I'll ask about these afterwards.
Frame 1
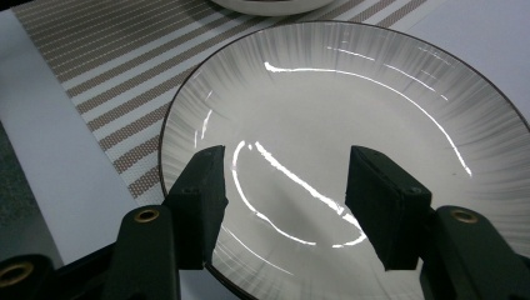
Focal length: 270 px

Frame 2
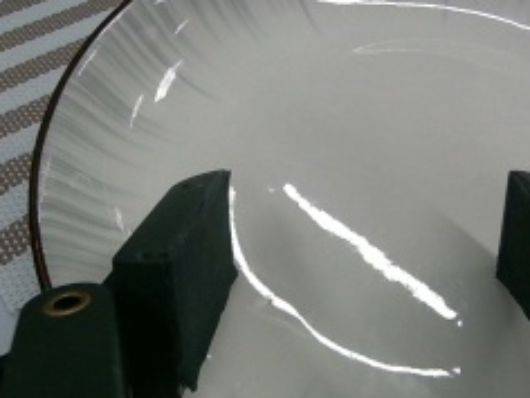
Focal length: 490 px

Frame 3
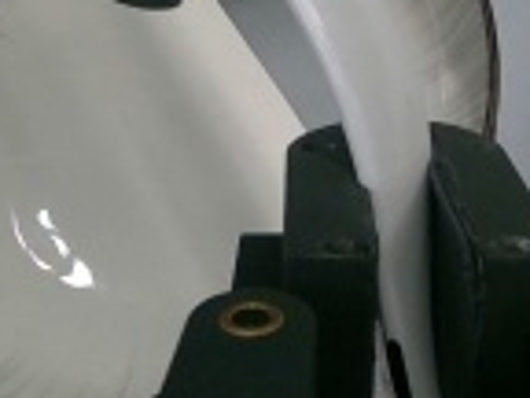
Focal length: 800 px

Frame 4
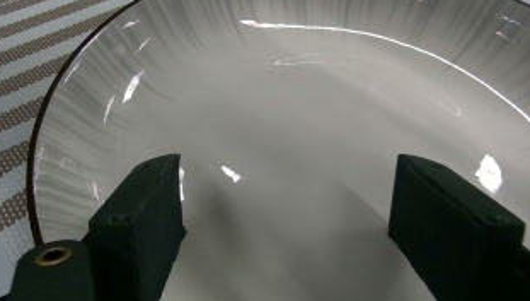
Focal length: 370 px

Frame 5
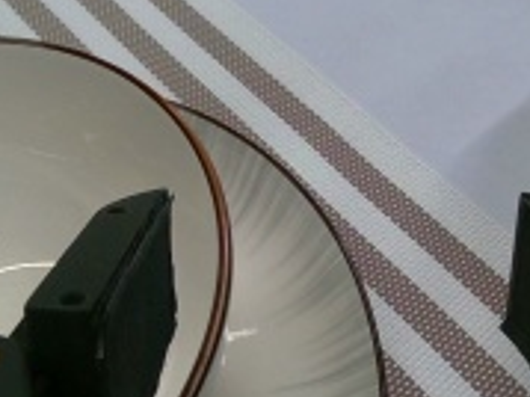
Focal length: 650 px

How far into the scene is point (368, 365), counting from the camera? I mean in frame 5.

Roughly 15.2 cm

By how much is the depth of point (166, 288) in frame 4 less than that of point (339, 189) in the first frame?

6.2 cm

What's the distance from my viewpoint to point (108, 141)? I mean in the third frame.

Roughly 23.9 cm

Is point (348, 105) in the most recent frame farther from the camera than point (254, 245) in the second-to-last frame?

Yes

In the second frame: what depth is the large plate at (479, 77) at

Roughly 14.3 cm

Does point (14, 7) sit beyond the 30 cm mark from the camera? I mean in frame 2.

No

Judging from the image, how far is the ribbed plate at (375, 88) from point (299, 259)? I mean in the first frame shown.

Roughly 12.2 cm

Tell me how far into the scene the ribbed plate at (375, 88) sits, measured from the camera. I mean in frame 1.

Roughly 18.2 cm

